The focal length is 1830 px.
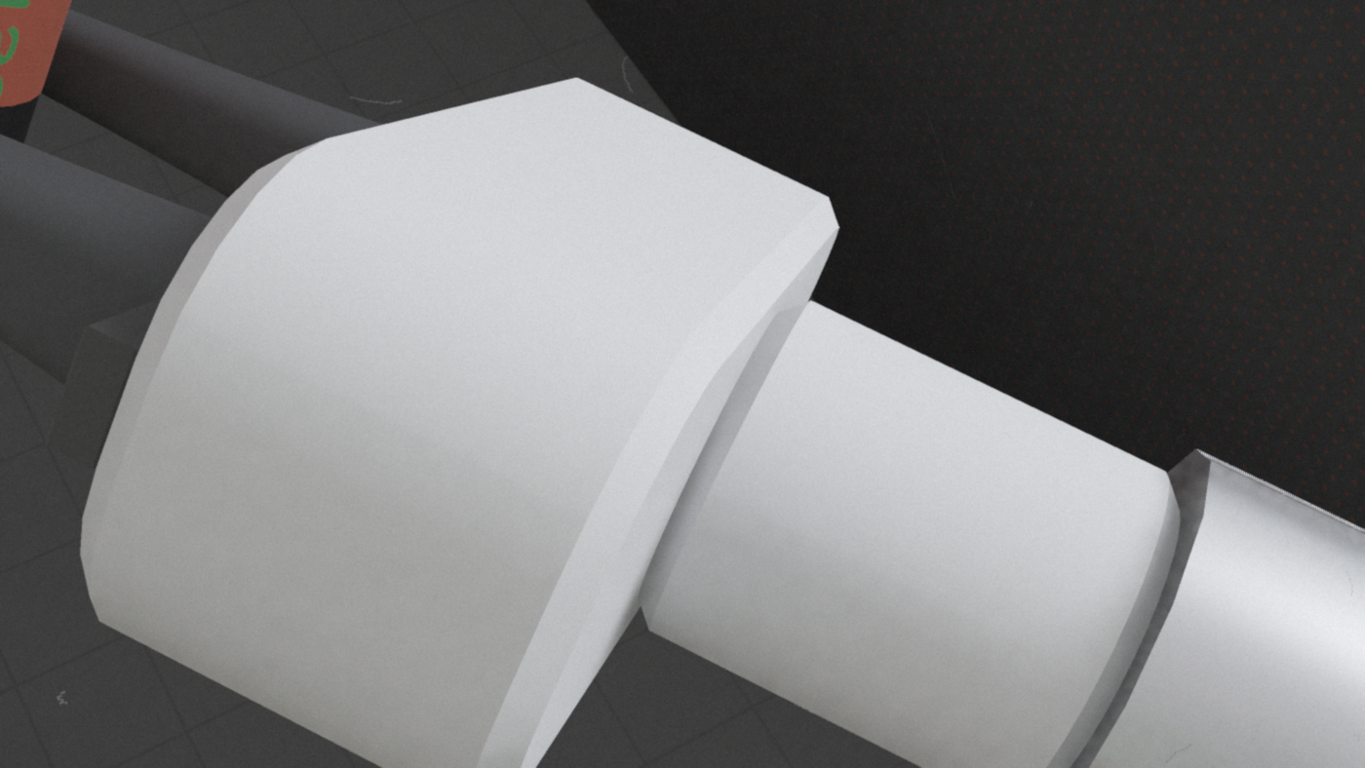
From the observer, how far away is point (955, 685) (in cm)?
20.7

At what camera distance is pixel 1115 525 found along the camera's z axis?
0.682ft

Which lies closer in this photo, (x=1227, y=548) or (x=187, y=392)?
(x=187, y=392)

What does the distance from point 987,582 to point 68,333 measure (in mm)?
102

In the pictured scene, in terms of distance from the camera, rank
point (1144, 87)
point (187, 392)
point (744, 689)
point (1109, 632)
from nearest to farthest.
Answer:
point (187, 392) → point (1109, 632) → point (744, 689) → point (1144, 87)

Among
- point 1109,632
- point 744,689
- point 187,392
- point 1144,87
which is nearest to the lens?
point 187,392

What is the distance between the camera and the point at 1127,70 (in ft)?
2.650

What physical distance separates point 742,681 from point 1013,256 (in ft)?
1.367

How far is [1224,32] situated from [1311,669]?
0.593 meters

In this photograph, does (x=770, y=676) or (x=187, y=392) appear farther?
(x=770, y=676)

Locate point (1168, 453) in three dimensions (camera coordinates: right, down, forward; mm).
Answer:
(239, 34, 900)

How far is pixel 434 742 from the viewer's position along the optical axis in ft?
0.557

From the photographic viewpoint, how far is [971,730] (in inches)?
8.22

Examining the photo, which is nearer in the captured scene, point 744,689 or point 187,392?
point 187,392

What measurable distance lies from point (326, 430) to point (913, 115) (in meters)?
0.845

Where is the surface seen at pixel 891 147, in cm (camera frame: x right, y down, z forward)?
(11.6, -13.1, 101.4)

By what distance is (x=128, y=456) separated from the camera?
16.7cm

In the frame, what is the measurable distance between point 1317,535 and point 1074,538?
29mm

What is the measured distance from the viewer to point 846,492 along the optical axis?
8.12 inches

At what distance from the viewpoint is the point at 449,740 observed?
0.553 feet

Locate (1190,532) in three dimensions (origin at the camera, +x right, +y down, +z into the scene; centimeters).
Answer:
(5.8, 1.7, 20.8)

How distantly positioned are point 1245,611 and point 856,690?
44 millimetres

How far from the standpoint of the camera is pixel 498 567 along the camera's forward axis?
0.162 meters
